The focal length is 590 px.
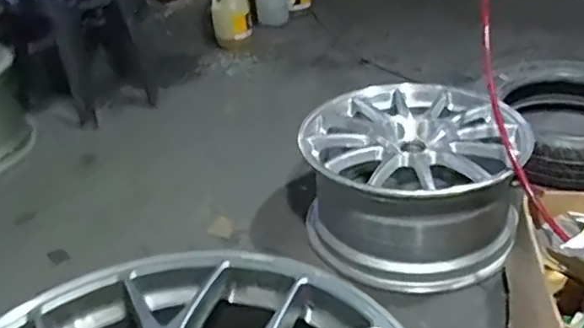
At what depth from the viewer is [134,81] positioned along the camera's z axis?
219.5 centimetres

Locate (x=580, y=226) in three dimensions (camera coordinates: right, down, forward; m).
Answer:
(0.533, 0.115, 1.065)

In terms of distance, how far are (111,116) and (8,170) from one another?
347mm

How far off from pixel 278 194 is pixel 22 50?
1.133 meters

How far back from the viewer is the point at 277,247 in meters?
1.483

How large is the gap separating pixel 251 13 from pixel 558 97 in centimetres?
144.7

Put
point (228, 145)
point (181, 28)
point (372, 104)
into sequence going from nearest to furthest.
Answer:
point (372, 104), point (228, 145), point (181, 28)

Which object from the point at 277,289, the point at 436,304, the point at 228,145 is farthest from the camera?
the point at 228,145

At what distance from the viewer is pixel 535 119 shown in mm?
1772

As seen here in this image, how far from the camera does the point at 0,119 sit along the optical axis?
1979mm

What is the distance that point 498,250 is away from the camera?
1.233 meters

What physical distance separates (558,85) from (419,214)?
0.829m

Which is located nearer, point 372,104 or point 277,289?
point 277,289

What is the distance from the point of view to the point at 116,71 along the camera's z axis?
2.178 m

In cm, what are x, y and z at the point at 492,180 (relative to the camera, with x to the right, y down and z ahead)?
(37.2, 3.0, 107.5)

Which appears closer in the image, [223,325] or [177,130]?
[223,325]

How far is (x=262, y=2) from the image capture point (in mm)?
2787

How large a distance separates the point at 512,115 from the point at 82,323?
96.2cm

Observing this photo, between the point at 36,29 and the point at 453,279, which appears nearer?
the point at 453,279

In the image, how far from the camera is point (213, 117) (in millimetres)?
2005

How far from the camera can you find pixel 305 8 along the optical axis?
9.305 feet

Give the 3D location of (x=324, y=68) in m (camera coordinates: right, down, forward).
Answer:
(0.136, -0.394, 2.411)

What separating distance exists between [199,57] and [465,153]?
1533mm
